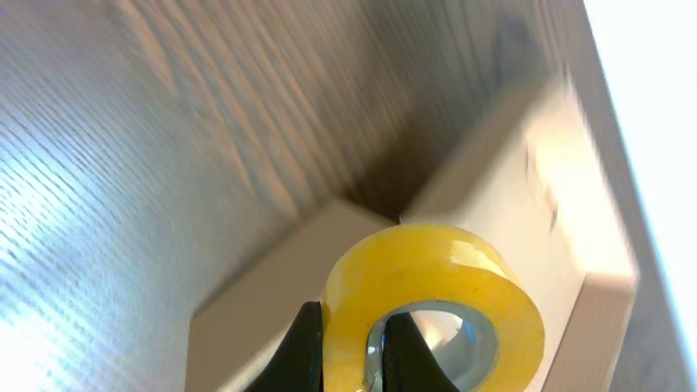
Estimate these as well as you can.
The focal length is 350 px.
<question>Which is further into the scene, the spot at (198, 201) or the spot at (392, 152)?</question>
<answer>The spot at (392, 152).</answer>
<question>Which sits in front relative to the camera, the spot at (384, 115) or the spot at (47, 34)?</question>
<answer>The spot at (47, 34).</answer>
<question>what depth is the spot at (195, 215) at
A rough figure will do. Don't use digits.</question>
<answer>Two hundred thirty-three millimetres.</answer>
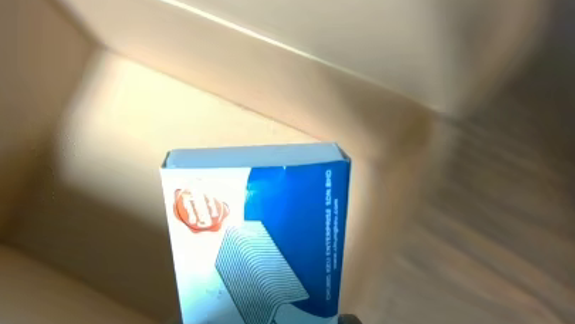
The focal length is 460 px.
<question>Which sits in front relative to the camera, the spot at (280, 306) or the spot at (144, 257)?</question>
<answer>The spot at (280, 306).</answer>
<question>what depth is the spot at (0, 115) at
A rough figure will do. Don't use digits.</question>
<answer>Two hundred eighteen millimetres.</answer>
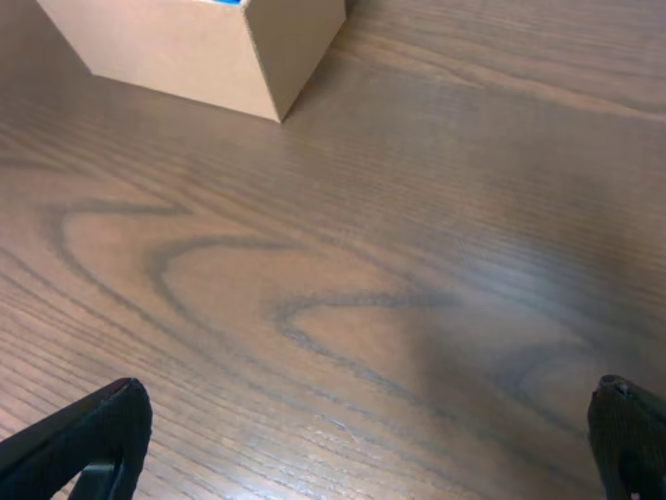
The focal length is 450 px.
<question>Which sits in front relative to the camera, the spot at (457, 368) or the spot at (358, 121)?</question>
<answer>The spot at (457, 368).</answer>
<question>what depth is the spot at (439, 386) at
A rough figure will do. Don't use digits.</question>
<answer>Two hundred fifty millimetres.</answer>
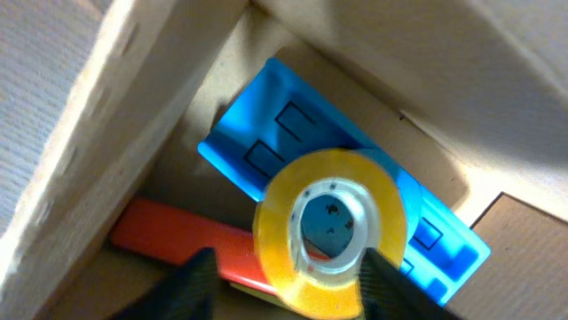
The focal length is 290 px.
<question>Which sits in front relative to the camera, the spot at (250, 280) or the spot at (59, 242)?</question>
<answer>The spot at (59, 242).</answer>
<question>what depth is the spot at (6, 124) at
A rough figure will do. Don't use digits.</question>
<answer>One hundred twenty-nine millimetres.</answer>
